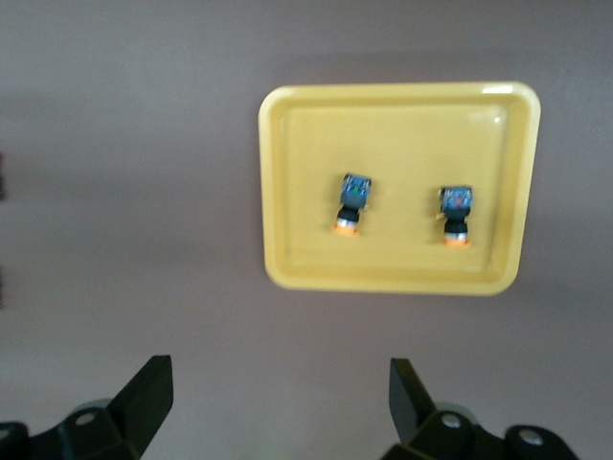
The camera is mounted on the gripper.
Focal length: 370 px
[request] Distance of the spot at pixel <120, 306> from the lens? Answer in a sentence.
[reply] I'd say 586 millimetres.
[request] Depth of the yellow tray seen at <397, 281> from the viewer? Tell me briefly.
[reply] Depth: 504 millimetres.
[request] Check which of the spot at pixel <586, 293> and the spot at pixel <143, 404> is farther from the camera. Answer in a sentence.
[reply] The spot at pixel <586, 293> is more distant.
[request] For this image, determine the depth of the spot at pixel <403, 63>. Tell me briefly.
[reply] Maybe 452 millimetres.
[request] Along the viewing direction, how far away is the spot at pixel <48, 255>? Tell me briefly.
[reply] Close to 577 millimetres.
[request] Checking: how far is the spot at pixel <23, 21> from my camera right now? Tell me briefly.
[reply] Close to 490 millimetres.
